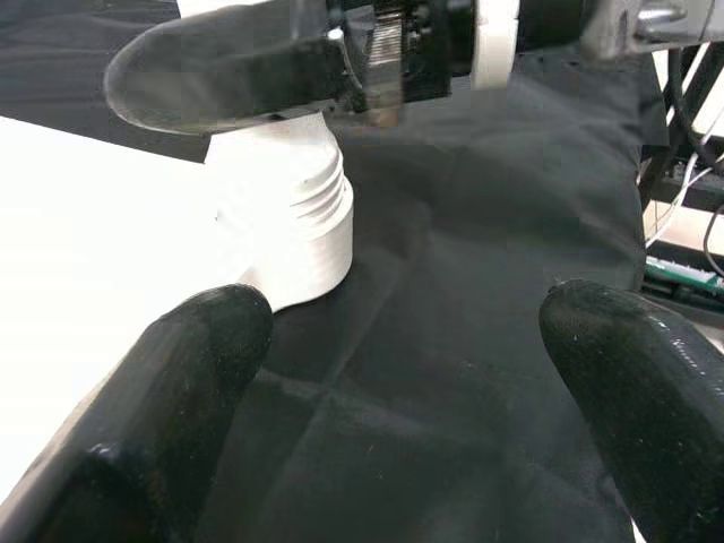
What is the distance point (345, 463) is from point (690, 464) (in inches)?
3.76

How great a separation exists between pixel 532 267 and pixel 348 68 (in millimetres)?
124

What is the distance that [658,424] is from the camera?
2.50 inches

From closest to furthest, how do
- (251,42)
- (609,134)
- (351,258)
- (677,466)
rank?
(677,466)
(251,42)
(351,258)
(609,134)

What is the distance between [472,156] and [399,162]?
3.9 centimetres

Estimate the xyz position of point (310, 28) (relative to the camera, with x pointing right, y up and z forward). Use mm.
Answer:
(-11, 49, 92)

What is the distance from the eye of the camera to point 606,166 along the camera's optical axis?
0.237m

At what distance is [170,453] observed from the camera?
0.058 meters

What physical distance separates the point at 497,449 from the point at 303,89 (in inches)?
4.42

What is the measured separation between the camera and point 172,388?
62 millimetres

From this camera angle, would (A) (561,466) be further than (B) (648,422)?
Yes

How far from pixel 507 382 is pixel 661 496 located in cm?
8.8

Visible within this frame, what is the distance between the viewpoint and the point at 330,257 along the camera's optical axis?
16.3 centimetres

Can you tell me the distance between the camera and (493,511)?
0.124m

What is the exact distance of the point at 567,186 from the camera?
8.91 inches

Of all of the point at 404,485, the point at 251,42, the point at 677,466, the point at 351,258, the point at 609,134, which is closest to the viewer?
the point at 677,466

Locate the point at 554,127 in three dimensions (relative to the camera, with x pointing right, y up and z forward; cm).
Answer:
(11.0, 8.3, 26.4)

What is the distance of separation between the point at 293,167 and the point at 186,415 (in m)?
0.083

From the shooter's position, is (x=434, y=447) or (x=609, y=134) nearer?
(x=434, y=447)

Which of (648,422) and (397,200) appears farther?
(397,200)

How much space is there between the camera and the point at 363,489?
13.0 centimetres

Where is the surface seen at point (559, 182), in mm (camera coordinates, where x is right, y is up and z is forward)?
(97, 45, 229)

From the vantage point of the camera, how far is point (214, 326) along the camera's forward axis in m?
0.076
